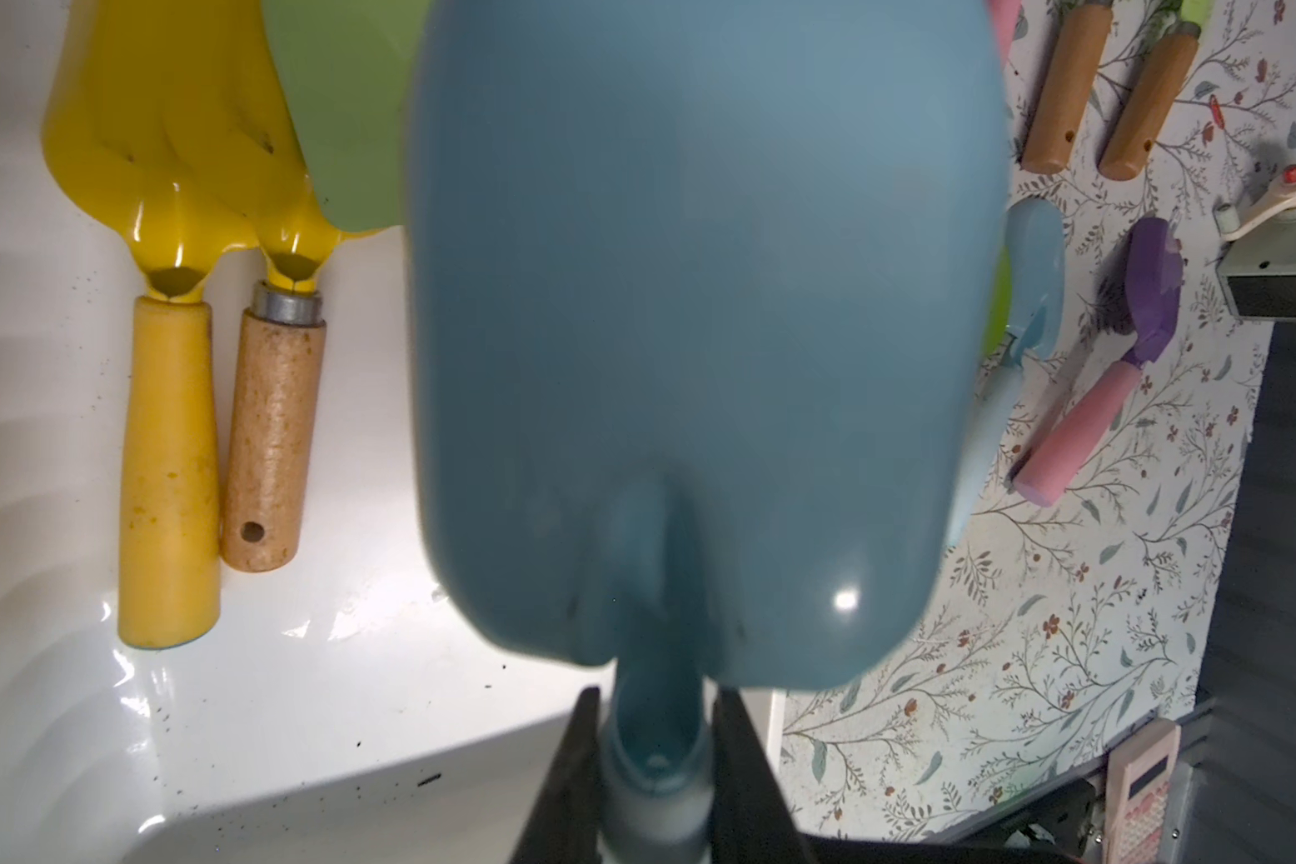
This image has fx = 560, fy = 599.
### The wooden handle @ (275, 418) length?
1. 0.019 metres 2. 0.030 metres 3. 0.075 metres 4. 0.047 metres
3. 0.075 metres

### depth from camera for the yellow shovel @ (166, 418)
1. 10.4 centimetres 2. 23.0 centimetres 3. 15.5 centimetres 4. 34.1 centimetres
3. 15.5 centimetres

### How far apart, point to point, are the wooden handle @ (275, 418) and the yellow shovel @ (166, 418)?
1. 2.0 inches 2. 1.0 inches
2. 1.0 inches

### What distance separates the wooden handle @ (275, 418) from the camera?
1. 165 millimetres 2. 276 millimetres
1. 165 millimetres

